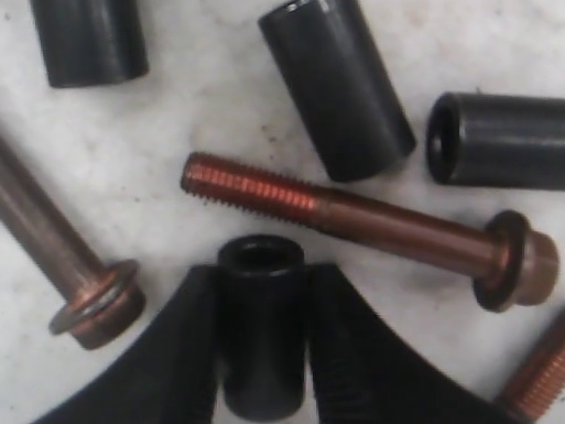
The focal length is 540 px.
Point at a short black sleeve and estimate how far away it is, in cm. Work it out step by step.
Pixel: (262, 328)
Edges: (262, 235), (262, 422)
Apparent size = 422 - 235 = 187 px
True size ~ 3.7 cm
Distance from the camera = focal length * true size / apparent size = 540 * 3.7 / 187 = 10.7 cm
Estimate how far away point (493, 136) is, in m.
0.096
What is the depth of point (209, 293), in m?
0.102
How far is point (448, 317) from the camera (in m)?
0.124
